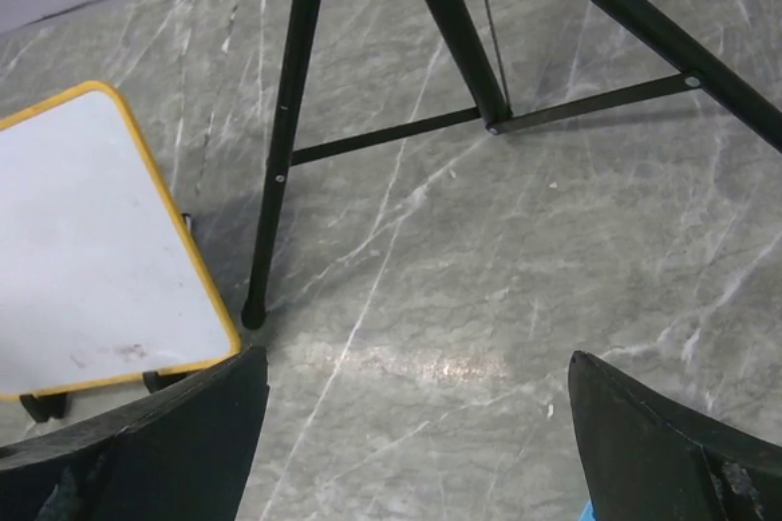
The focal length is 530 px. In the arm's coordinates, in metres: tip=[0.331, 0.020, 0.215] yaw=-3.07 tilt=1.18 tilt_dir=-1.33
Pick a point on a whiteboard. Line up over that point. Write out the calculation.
Whiteboard: pixel (109, 299)
Spot straight below the gripper: (553, 407)
Error right in the image ≈ -0.325 m
Error up in the image ≈ 0.083 m
Image right, in the arm's axes = (cos(yaw), sin(yaw)) = (cos(-3.07), sin(-3.07)) = (-0.997, -0.072)
Image up, in the arm's axes = (-sin(yaw), cos(yaw)) = (0.072, -0.997)
Move = error right · image right + error up · image up = -0.325 · (-0.997, -0.072) + 0.083 · (0.072, -0.997) = (0.330, -0.059) m
Target = tip + move = (0.331, 0.020) + (0.330, -0.059) = (0.661, -0.039) m
Distance to move = √(0.330² + (-0.059)²) = 0.335 m
Lined up already (within 0.02 m)? 0.335 ≥ 0.02, so no
